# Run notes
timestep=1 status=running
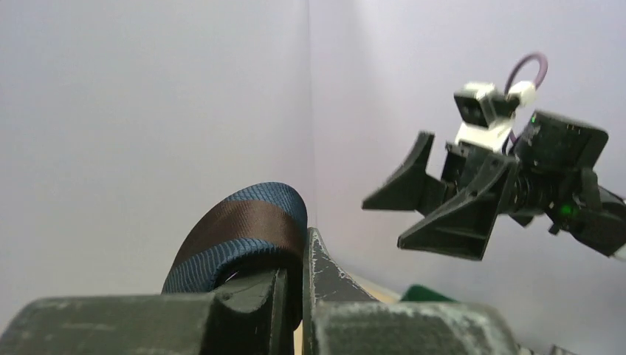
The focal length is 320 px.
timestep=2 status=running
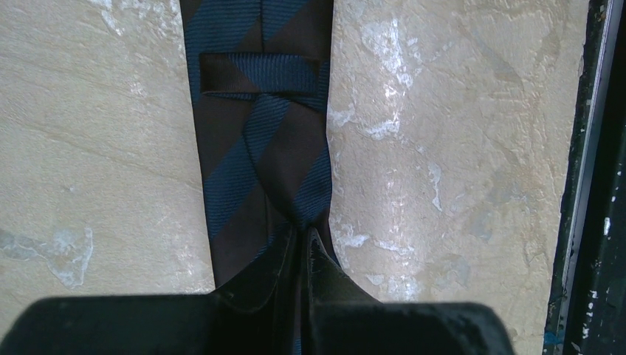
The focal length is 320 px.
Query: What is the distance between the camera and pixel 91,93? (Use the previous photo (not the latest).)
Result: 49.1cm.
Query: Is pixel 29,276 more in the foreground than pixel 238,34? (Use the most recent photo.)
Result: No.
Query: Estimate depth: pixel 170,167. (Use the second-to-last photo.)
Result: 63.2cm.
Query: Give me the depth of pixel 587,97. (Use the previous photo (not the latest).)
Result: 58.9cm.
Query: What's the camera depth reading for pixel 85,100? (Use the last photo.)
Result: 12.8cm.
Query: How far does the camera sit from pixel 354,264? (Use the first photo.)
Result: 109.4cm.
